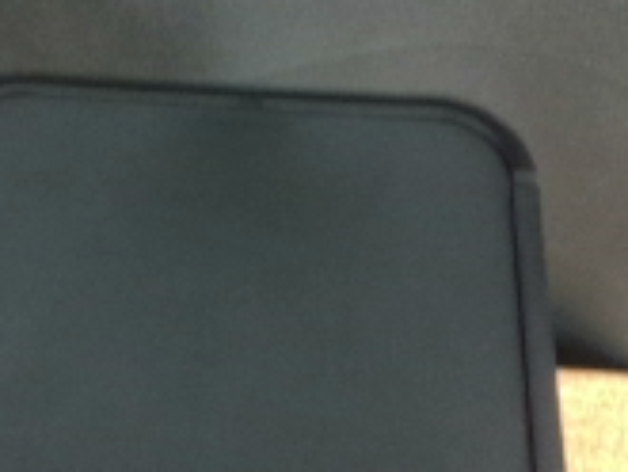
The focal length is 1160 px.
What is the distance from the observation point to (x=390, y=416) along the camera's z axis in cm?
19.6

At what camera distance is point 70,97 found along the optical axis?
228 mm

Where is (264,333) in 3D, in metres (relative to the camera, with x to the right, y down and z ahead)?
(-0.009, 0.017, 0.203)

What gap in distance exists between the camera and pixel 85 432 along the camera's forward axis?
0.191 m

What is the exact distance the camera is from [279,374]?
19.9cm

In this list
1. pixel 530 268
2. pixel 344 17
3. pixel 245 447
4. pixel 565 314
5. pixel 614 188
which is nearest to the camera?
pixel 245 447

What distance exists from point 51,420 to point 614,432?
1.268 feet

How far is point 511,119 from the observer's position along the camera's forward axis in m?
0.420

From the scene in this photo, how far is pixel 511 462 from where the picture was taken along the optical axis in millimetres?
193

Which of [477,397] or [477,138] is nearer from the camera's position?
[477,397]

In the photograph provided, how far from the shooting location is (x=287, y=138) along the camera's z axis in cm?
22.6

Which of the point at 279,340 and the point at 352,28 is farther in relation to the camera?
the point at 352,28

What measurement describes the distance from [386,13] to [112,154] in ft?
0.550

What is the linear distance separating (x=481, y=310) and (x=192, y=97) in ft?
0.232

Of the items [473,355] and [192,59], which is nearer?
[473,355]

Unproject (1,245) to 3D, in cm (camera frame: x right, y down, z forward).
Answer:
(-5.7, 0.2, 20.9)

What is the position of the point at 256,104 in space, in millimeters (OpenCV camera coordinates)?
(-11, -26, 230)

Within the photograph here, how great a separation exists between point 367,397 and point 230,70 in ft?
0.672

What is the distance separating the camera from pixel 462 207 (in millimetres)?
221

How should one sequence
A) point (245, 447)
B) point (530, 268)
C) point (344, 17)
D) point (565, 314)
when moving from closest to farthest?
1. point (245, 447)
2. point (530, 268)
3. point (344, 17)
4. point (565, 314)

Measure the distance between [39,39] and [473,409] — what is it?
23.5 cm

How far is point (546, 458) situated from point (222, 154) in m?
0.081

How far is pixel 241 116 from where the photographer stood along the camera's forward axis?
228 mm
